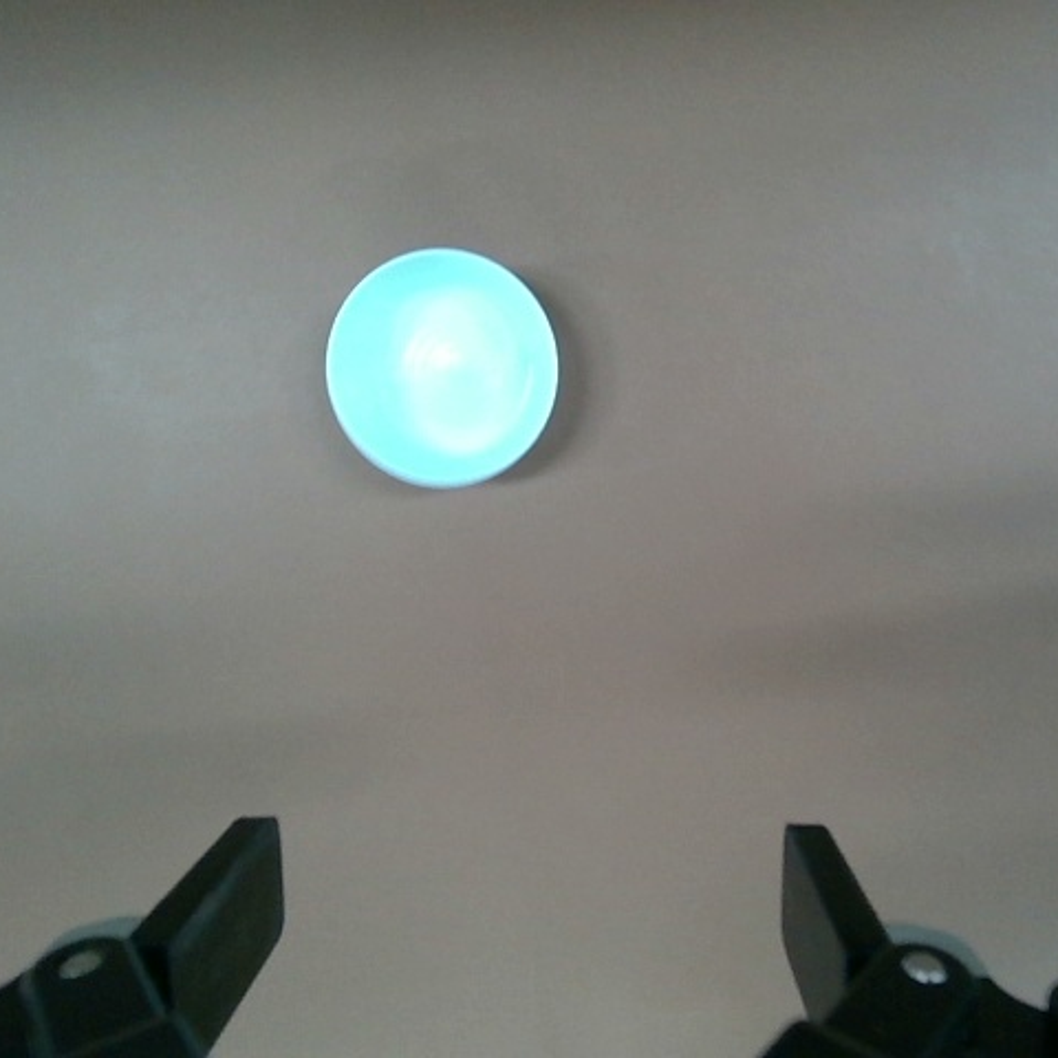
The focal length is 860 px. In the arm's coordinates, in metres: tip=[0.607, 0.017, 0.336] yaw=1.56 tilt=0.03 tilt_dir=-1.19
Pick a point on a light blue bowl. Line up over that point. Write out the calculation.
Light blue bowl: pixel (441, 351)
Spot straight below the gripper: (589, 560)
Offset right in the image: about -0.079 m
Offset up in the image: about 0.120 m
Image right, in the arm's axes = (cos(yaw), sin(yaw)) = (cos(1.56), sin(1.56)) = (0.011, 1.000)
Image up, in the arm's axes = (-sin(yaw), cos(yaw)) = (-1.000, 0.011)
Move = offset right * image right + offset up * image up = -0.079 * (0.011, 1.000) + 0.120 * (-1.000, 0.011) = (-0.121, -0.078) m
Goal = tip + move = (0.607, 0.017) + (-0.121, -0.078) = (0.486, -0.061) m
Length of the move = sqrt((-0.121)^2 + (-0.078)^2) = 0.144 m
Lined up before moving (within 0.02 m)? 0.144 >= 0.02, so no
